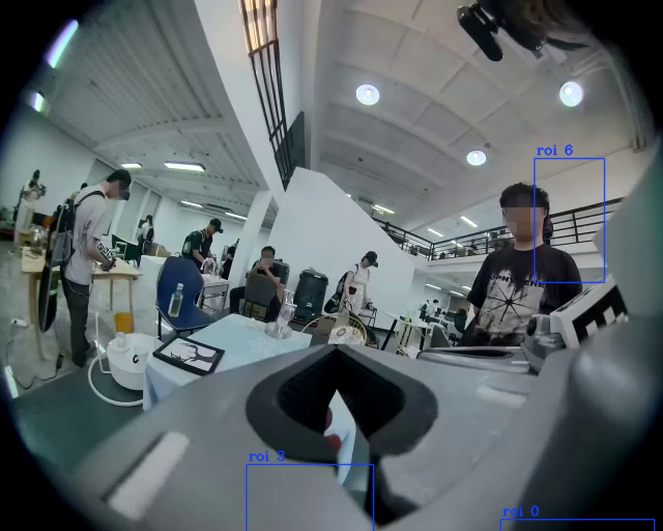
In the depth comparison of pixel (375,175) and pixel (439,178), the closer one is pixel (439,178).
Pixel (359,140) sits 4.2 m from the camera.
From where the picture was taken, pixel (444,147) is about 3.3 m away.
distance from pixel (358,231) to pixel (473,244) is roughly 3.9 m
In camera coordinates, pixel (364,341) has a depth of 1.1 m.
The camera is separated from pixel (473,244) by 4.0 m.
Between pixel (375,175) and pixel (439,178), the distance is 2.4 m.
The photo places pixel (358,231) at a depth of 3.7 m.
